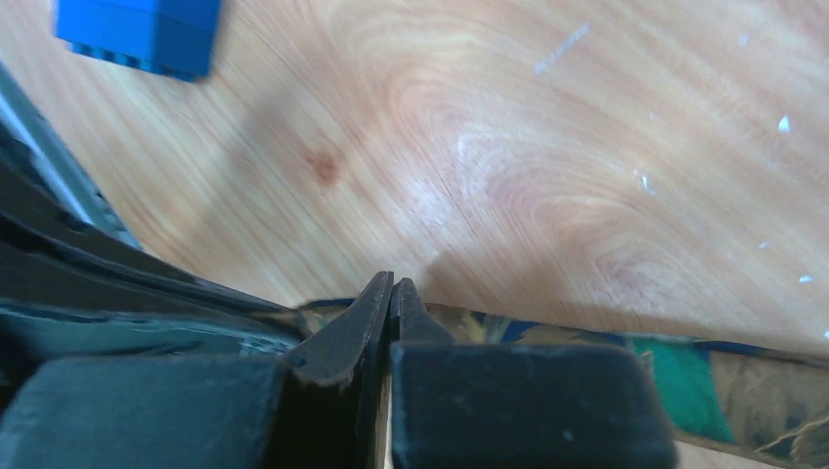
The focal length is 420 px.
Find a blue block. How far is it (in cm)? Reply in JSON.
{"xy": [151, 36], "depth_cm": 17.3}
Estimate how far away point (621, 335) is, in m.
0.148
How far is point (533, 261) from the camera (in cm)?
15.7
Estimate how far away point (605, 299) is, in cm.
14.9
